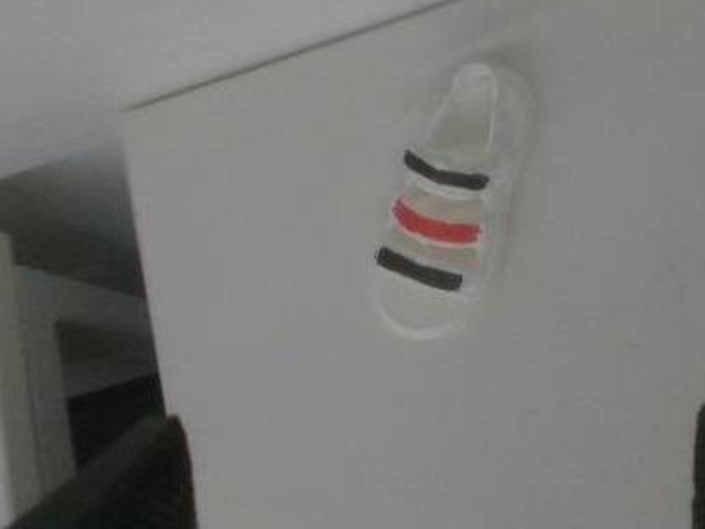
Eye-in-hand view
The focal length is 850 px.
Query: Checking: how far is the shoe located at (442, 223) from my camera right now?
Result: 362 millimeters
Query: Quick one: the surface at (205, 266) nearer the lens than the surface at (482, 349)? Yes or no?
Result: no
Query: whats closer to the camera the surface at (202, 503) or the surface at (625, 403)
Result: the surface at (625, 403)
